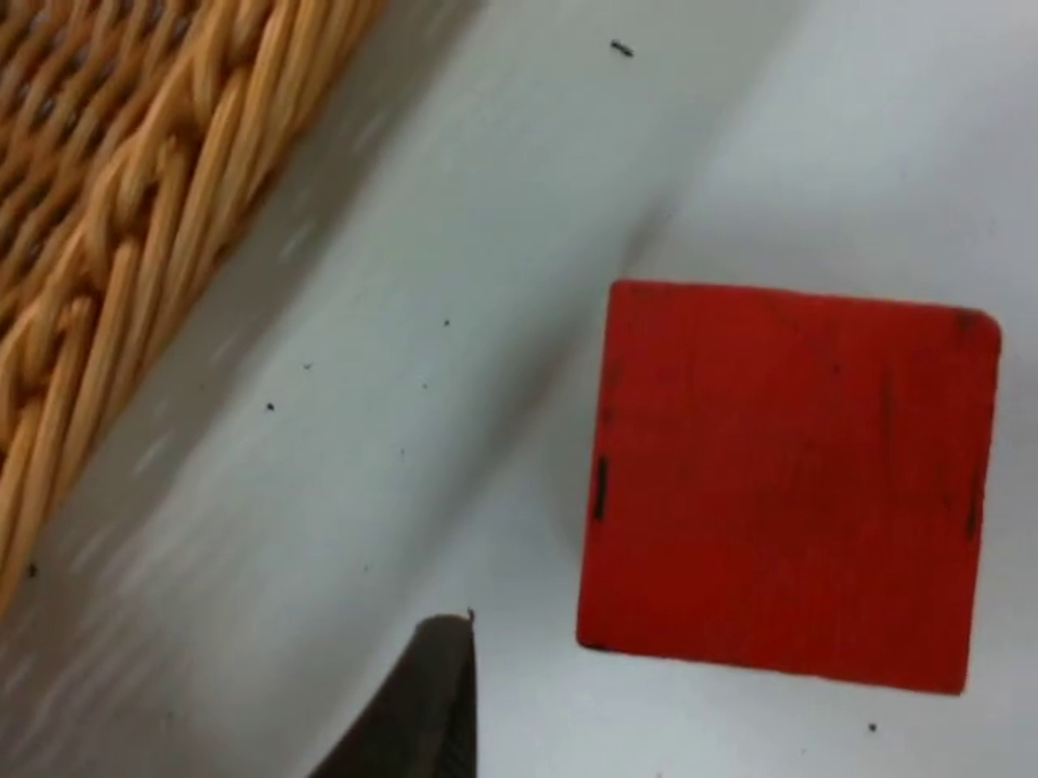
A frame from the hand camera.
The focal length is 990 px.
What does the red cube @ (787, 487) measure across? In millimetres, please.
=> 48 mm
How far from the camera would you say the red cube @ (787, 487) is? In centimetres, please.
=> 12.5 cm
